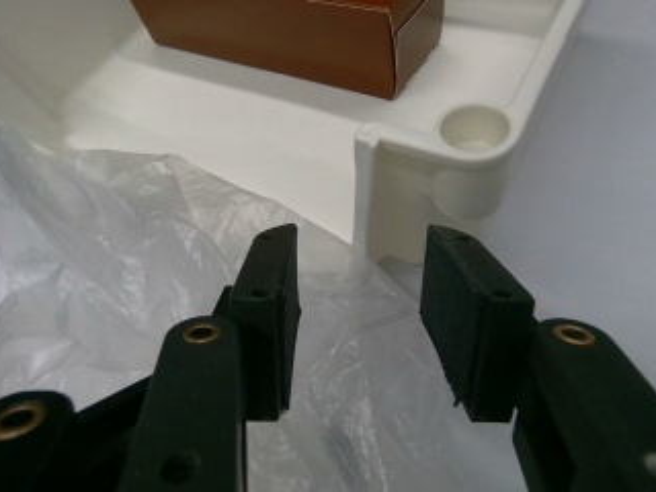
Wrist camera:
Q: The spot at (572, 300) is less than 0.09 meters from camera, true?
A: no
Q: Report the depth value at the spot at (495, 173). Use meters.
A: roughly 0.103 meters
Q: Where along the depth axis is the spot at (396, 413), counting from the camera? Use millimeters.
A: roughly 150 millimeters
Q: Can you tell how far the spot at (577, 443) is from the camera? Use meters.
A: roughly 0.054 meters
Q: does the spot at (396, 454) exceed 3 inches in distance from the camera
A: yes
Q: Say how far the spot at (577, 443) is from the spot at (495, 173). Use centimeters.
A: roughly 6.5 centimeters
